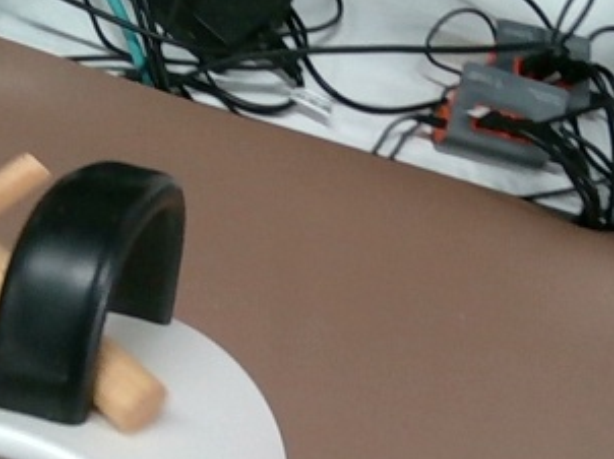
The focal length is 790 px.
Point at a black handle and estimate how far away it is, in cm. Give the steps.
Position in the image: (98, 248)
Opposite edges: (56, 422), (121, 164)
Span in pixels = sqrt((121 - 56)^2 + (422 - 164)^2) = 266 px
Physical span ≈ 4.1 cm
Depth = focal length * physical span / span in pixels = 790 * 4.1 / 266 = 12.2 cm
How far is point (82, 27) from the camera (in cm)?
54.9
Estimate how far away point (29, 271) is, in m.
0.111
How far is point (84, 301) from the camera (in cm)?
11.1
